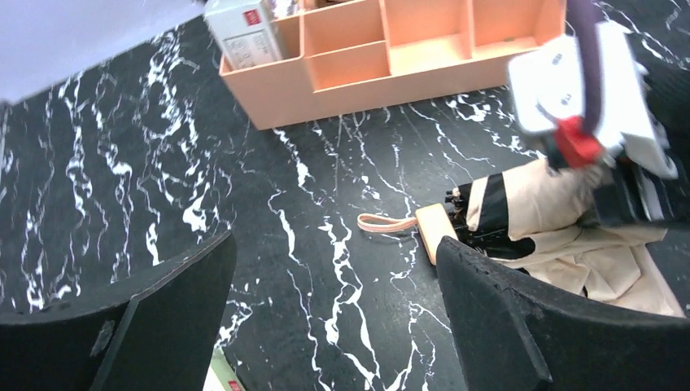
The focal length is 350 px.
> What's the camera depth reading for the tan closing strap at x=372, y=223?
~0.331 m
> if the hand moves 0.03 m straight ahead, does it still fall short of the fabric at x=592, y=261
yes
> Which side would I find the fabric at x=592, y=261 on relative to my fingers, left or right?
right
> Quick one: lateral offset from the jaws to the tan closing strap at x=372, y=223?
0.034 m right
